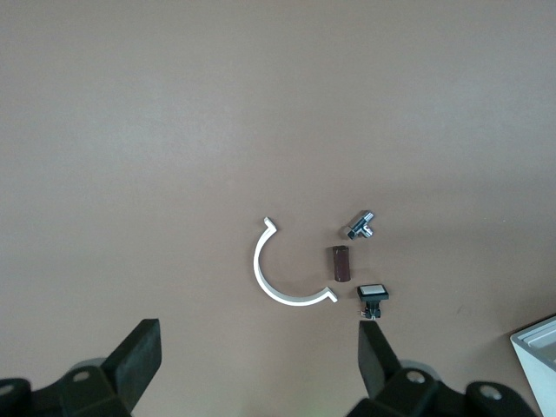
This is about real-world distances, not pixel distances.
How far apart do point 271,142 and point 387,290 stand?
0.350 m

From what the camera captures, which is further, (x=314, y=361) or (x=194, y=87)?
(x=314, y=361)

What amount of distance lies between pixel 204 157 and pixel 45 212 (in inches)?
12.28

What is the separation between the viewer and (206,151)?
0.593 meters

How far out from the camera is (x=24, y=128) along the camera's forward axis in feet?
1.921

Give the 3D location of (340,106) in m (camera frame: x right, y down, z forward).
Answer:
(0.102, -0.183, 0.580)

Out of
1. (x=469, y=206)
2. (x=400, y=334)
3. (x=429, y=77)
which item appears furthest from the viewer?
(x=400, y=334)

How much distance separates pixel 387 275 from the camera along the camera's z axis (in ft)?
2.076

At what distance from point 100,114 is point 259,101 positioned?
0.278 meters

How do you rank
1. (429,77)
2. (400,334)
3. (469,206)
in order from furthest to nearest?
(400,334), (469,206), (429,77)

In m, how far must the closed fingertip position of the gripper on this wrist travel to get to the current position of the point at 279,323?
0.507

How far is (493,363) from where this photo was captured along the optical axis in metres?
0.664

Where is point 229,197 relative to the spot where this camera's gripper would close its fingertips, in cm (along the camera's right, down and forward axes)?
(-8.1, -8.8, 44.2)

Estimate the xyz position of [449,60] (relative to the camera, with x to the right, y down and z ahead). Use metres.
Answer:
(0.287, -0.258, 0.568)

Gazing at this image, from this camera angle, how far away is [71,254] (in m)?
0.624

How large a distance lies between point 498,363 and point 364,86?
0.600 metres

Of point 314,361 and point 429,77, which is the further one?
point 314,361

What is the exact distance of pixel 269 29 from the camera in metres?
0.559

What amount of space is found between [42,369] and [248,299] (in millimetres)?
439

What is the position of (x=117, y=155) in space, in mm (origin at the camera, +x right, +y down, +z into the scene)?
(-289, -100, 594)

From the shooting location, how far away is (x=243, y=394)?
673 millimetres

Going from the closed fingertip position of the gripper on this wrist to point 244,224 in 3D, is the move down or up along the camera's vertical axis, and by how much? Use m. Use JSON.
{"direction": "up", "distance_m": 0.040}

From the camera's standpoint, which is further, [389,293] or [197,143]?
[389,293]

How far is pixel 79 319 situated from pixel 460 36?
0.859m

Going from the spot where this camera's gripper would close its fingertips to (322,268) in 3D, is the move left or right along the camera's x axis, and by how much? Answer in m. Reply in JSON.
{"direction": "right", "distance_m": 0.089}

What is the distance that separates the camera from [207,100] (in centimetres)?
57.8

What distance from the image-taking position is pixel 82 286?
634mm
